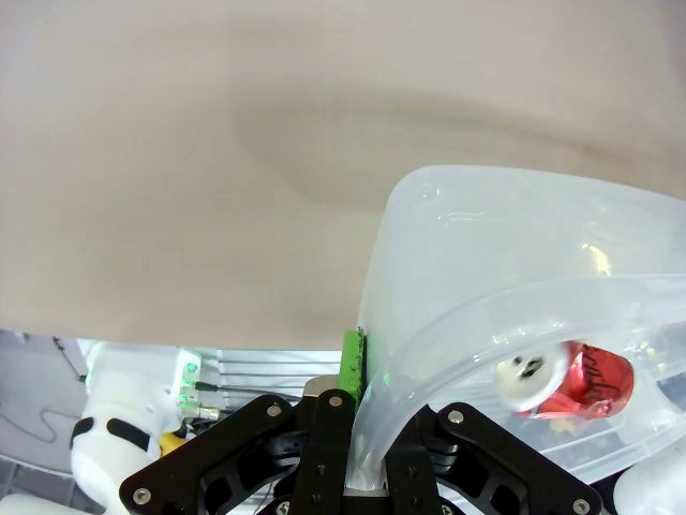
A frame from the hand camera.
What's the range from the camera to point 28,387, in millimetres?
about 1573 mm

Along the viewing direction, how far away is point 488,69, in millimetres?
about 257 mm

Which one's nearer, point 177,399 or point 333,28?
point 333,28

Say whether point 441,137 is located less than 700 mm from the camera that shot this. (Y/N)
Y

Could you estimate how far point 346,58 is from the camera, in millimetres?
about 245 mm

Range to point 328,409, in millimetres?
about 104 mm

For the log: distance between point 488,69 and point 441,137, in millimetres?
about 67 mm

